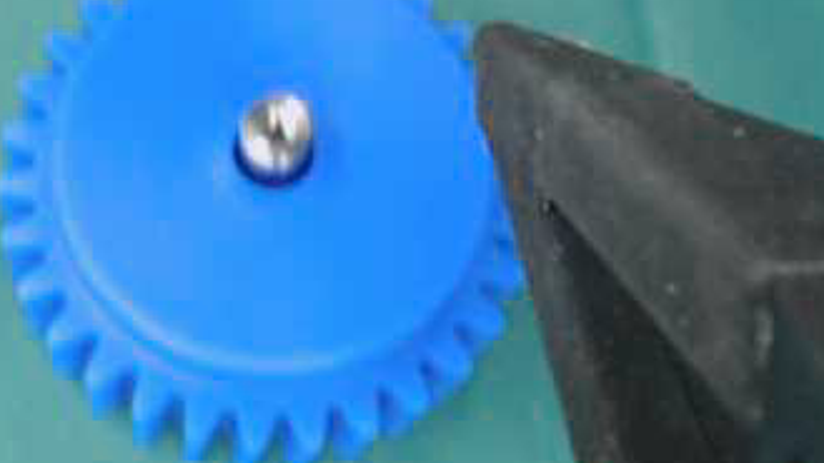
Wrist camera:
- the shaft observed depth: 0.27 m
